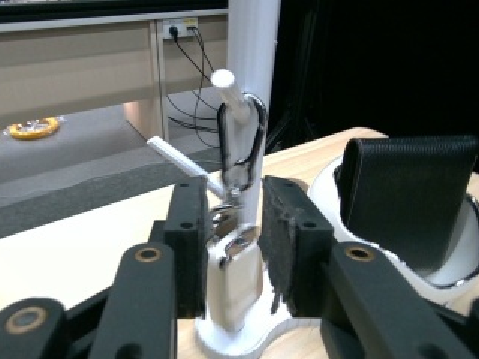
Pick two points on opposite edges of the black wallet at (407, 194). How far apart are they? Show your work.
Actual size ≈ 9.6 cm
Edges: (334, 174), (458, 208)
Size in the image = √((458 − 334)² + (208 − 174)²) = 129 px
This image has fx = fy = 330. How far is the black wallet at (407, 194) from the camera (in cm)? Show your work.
Distance = focal length × actual size ÷ size in the image = 330 × 9.6 ÷ 129 = 24.6 cm
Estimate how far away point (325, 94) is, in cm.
130.6
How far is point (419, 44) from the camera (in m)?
0.937
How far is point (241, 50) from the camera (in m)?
0.134
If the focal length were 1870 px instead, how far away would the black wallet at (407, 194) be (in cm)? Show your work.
Distance = focal length × actual size ÷ size in the image = 1870 × 9.6 ÷ 129 = 139.2 cm
